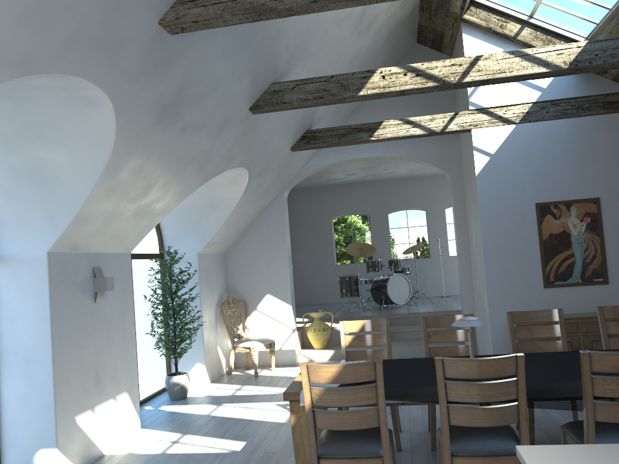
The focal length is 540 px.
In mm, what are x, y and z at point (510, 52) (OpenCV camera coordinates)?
(1808, -1612, 4821)

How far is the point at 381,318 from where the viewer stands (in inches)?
378

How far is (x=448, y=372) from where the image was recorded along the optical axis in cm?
290

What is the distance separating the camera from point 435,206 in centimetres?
1309

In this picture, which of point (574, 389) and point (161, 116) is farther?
point (161, 116)

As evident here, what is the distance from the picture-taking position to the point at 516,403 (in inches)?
113

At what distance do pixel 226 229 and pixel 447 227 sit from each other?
713 cm

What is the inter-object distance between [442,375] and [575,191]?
15.1 feet

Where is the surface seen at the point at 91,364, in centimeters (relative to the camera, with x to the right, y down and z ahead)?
(-191, 116, 470)

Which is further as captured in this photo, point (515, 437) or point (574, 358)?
point (574, 358)

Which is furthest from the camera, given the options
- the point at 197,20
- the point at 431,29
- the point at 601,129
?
the point at 431,29

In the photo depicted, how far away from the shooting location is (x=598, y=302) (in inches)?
253

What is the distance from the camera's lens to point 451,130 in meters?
6.82

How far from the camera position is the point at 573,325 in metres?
6.15

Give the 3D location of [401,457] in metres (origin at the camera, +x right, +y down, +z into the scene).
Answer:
(0.72, 1.76, 4.20)

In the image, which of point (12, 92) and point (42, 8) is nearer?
point (42, 8)

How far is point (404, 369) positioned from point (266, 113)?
10.1ft

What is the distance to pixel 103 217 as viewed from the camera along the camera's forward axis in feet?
14.9

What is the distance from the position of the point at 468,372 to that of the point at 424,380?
2.28ft

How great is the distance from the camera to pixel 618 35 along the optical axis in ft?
18.2

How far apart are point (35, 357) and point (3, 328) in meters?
0.36

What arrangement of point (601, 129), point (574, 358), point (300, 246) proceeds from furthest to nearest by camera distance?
point (300, 246), point (601, 129), point (574, 358)

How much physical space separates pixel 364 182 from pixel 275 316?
596 cm
